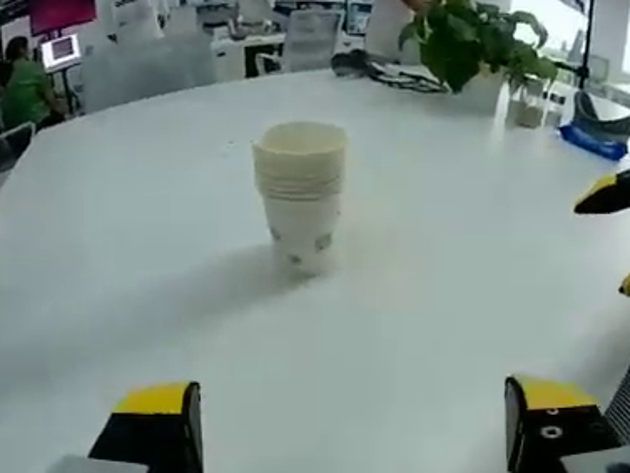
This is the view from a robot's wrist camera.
If the wrist camera were aimed at the plant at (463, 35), which way should it pan to aim at the white paper cup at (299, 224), right or left?
Options: left | right
left
Is this statement true or false: the plant is not to the right of the white paper cup?
Options: false | true
false
If the image were displayed upside down on a monitor, which of the plant or the white paper cup would a viewer see further up the screen?
Options: the plant | the white paper cup
the white paper cup
When painting this scene from back to front, would the white paper cup be painted before the plant?
Options: yes | no
no
If y counts upward from the bottom of the image, does max(y of the white paper cup, y of the plant) equal the y of the white paper cup?
Options: yes | no
no
